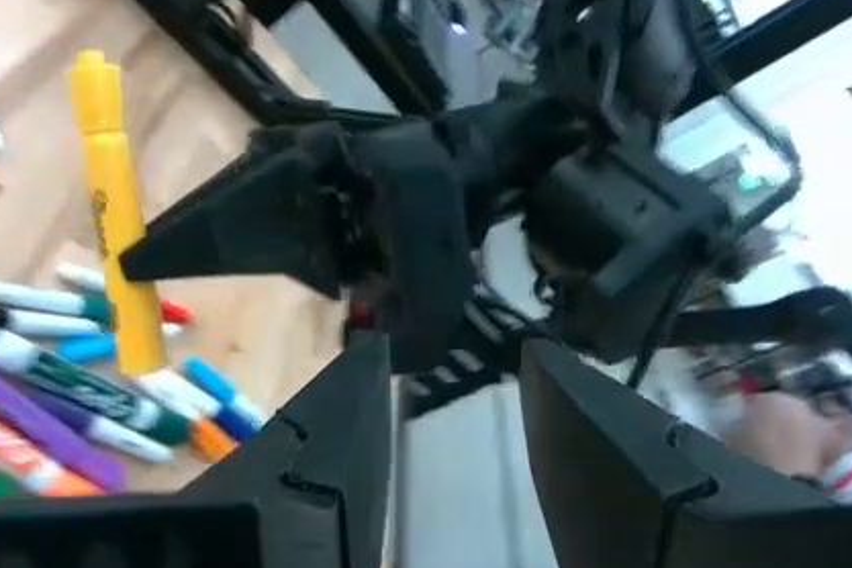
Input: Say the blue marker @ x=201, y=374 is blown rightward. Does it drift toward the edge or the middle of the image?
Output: the middle
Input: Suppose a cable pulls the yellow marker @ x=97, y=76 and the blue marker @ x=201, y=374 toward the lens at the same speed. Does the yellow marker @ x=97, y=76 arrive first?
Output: yes
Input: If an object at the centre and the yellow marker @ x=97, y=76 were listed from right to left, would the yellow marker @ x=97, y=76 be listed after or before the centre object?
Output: after
